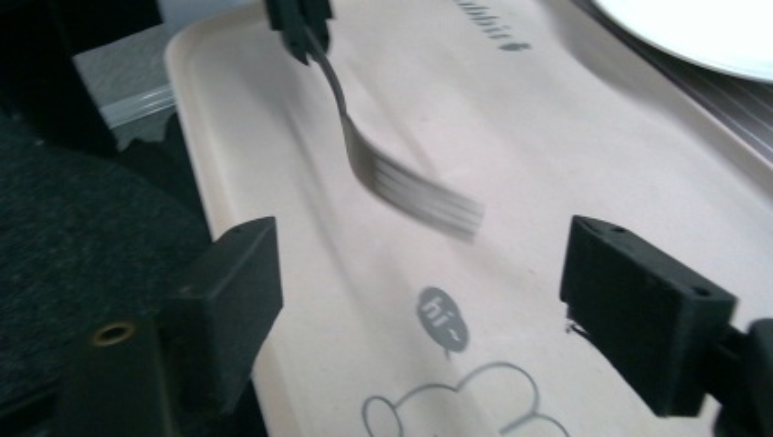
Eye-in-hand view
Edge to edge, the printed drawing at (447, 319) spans 17 mm.
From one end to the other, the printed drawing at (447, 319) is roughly 32 mm.
